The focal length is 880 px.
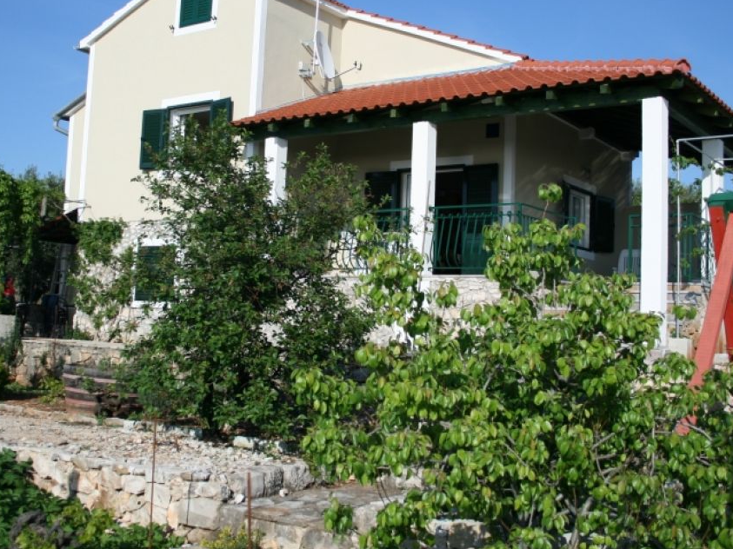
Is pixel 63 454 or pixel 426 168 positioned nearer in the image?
pixel 63 454

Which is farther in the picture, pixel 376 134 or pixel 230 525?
pixel 376 134

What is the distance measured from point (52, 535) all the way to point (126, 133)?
10913 mm

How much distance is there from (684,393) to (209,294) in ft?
16.5

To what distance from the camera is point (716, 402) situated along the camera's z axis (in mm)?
4541

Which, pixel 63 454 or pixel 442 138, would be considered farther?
pixel 442 138

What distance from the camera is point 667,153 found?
9.74 m

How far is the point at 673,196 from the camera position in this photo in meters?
11.4

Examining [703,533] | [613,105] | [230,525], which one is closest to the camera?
[703,533]

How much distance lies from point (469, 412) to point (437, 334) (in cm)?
44

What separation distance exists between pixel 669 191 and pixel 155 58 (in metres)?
8.97

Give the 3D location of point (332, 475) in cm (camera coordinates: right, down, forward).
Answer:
(-19, 108, 480)

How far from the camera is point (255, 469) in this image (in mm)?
7272

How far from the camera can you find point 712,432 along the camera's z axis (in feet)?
14.8

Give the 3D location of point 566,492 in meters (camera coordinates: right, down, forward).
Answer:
(1.03, 1.12, 4.65)

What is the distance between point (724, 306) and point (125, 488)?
4878 millimetres

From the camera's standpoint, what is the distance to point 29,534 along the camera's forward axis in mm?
5517

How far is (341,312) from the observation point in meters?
8.52

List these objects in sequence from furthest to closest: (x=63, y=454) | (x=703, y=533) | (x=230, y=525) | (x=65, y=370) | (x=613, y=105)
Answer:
(x=65, y=370) > (x=613, y=105) > (x=63, y=454) > (x=230, y=525) > (x=703, y=533)

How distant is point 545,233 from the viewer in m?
4.73

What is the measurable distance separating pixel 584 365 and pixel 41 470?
5481mm

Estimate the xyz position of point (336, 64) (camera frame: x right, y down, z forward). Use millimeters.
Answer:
(-517, -3677, 15197)

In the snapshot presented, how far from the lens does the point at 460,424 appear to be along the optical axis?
4.28m
